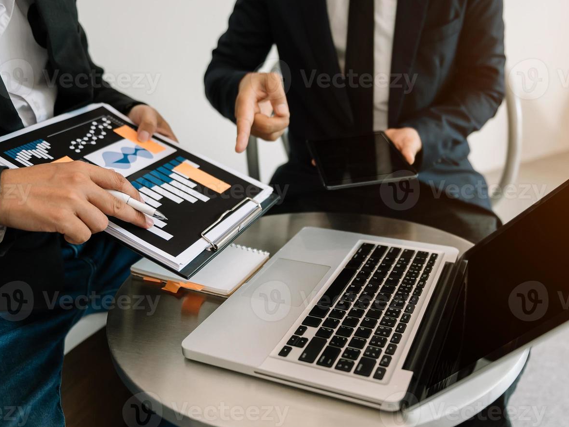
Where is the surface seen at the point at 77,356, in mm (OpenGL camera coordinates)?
(-412, -286, -1039)

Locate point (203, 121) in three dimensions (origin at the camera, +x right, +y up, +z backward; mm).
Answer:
(-327, 373, -2070)

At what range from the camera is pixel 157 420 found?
914 millimetres

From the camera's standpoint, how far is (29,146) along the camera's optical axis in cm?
80

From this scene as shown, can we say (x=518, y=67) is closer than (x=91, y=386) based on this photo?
No

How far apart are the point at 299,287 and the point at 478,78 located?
0.82m

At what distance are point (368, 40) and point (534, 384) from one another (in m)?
1.13

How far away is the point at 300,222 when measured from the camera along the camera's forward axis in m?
1.05

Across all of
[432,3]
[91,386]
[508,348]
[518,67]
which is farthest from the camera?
[518,67]

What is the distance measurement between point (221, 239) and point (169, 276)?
127mm

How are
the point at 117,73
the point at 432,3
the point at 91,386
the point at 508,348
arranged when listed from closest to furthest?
the point at 508,348
the point at 91,386
the point at 432,3
the point at 117,73

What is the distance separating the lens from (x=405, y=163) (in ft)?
3.26

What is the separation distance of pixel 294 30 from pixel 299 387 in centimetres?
96

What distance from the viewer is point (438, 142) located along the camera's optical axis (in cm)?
116

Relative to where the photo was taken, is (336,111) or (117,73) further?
(117,73)

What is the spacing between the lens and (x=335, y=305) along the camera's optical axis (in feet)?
2.31

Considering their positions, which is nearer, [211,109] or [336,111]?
[336,111]

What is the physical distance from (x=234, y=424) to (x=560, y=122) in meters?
3.30

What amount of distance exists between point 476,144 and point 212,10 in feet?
5.63

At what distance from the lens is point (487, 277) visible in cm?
68

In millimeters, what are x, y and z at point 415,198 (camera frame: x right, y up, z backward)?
(316, 35, -1217)

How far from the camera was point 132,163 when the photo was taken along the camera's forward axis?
0.85 metres

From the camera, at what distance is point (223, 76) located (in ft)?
4.19
